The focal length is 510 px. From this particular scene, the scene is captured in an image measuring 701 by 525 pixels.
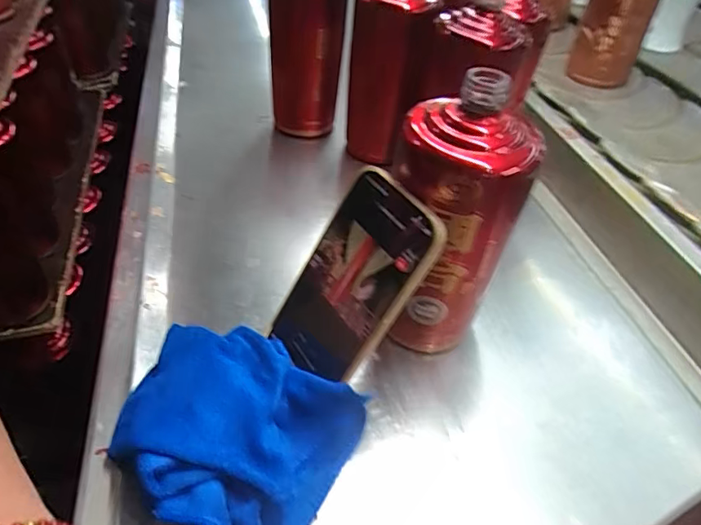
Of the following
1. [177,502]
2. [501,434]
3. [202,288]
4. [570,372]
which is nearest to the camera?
[177,502]

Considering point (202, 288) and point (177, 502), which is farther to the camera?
point (202, 288)

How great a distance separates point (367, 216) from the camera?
0.31 metres

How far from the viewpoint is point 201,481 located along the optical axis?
0.867 feet

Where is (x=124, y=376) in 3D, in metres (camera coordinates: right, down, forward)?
(-0.155, 0.078, 0.347)

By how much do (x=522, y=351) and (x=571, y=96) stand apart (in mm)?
357

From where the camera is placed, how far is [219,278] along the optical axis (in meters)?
0.43

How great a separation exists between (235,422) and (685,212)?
0.44m

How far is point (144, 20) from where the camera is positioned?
1.14 m

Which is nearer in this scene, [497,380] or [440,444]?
[440,444]

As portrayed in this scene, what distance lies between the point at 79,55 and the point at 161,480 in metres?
0.95

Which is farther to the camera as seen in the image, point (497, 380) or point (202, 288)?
point (202, 288)

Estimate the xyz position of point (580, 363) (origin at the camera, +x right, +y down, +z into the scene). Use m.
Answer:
(0.175, 0.077, 0.385)

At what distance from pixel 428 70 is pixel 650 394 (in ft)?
1.16

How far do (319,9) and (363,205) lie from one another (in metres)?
0.31

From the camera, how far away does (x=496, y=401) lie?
0.36 m

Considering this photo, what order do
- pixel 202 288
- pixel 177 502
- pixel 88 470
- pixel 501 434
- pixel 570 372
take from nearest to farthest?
pixel 177 502 → pixel 88 470 → pixel 501 434 → pixel 570 372 → pixel 202 288

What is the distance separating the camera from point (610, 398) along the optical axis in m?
0.36

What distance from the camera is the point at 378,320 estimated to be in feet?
0.98

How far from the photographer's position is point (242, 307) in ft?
1.32

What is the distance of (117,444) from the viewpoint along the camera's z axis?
291mm

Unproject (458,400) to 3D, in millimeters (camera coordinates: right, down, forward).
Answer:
(76, 98, 357)

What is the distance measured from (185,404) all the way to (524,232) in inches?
12.82
